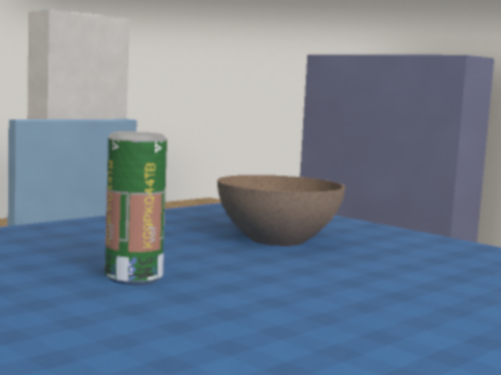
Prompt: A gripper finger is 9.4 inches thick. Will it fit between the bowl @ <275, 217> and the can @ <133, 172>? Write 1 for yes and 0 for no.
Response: 0

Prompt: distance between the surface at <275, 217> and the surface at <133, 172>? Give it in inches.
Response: 8.8

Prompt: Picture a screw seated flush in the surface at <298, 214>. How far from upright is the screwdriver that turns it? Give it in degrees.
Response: 66

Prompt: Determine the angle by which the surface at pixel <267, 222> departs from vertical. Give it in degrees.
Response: 34

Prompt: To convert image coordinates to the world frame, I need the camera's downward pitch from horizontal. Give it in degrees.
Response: 8

